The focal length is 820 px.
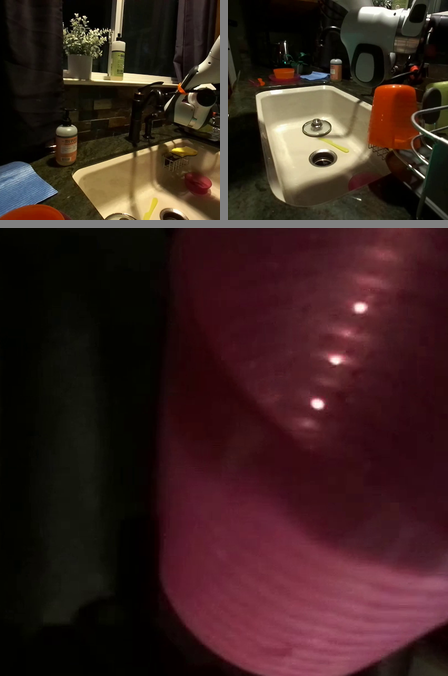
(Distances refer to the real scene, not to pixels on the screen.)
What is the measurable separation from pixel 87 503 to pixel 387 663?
0.364 ft

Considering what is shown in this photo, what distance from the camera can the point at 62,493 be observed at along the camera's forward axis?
0.936 ft

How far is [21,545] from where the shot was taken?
304 mm

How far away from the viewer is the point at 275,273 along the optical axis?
5.79 inches

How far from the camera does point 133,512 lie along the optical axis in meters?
0.271

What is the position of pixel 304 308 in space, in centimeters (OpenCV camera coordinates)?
(1.5, -2.7, 15.6)

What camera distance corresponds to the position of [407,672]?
10.28 inches

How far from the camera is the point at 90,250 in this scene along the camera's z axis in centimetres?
23.4

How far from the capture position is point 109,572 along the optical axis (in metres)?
0.282

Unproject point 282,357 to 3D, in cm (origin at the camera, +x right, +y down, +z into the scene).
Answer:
(1.1, -1.9, 16.3)

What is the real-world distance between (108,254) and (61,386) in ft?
0.214

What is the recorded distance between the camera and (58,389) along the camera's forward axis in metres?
0.280

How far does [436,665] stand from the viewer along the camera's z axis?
0.864 ft

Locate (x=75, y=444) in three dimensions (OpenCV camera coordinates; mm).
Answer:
(-52, -3, 279)
